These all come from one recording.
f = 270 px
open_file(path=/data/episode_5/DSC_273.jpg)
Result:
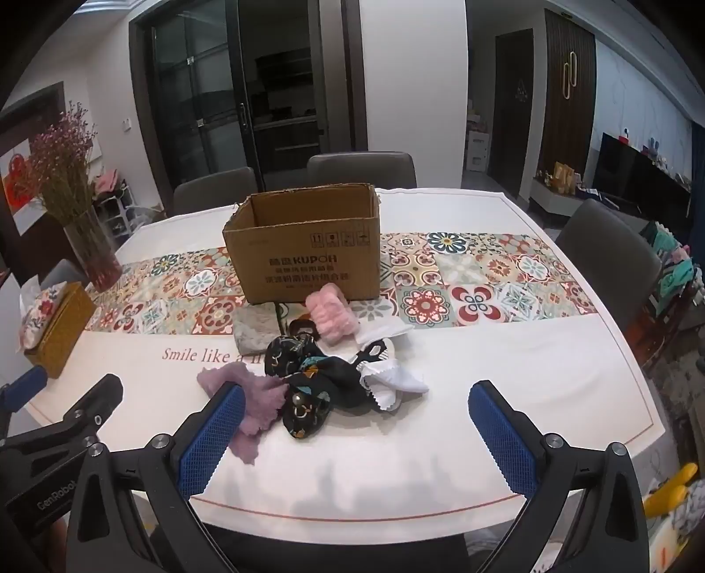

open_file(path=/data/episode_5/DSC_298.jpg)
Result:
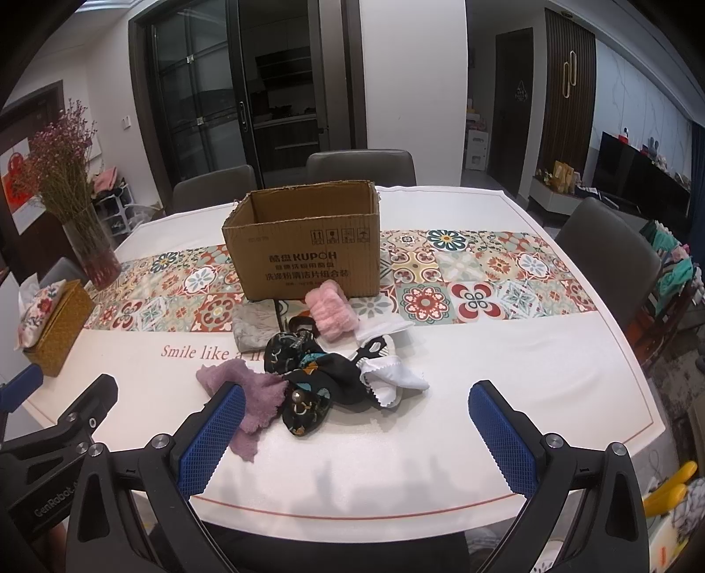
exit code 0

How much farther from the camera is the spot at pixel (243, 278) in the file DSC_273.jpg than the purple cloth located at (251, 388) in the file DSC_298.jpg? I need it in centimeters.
10.7
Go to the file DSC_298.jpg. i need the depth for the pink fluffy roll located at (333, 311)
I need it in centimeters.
37.6
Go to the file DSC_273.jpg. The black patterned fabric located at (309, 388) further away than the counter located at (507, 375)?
no
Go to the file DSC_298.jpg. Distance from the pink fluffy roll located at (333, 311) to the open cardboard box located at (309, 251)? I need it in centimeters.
9.6
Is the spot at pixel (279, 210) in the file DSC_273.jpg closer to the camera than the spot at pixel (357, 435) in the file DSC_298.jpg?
no
